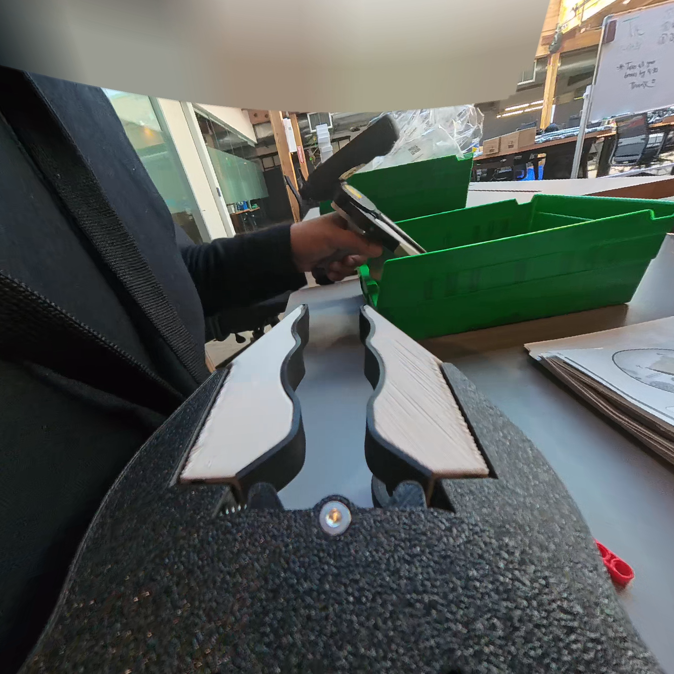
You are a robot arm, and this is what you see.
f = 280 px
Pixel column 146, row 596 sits 42 mm from the camera.
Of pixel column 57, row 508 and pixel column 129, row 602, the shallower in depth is pixel column 129, row 602.
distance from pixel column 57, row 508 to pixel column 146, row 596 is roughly 113 mm
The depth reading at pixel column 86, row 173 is 151 mm.
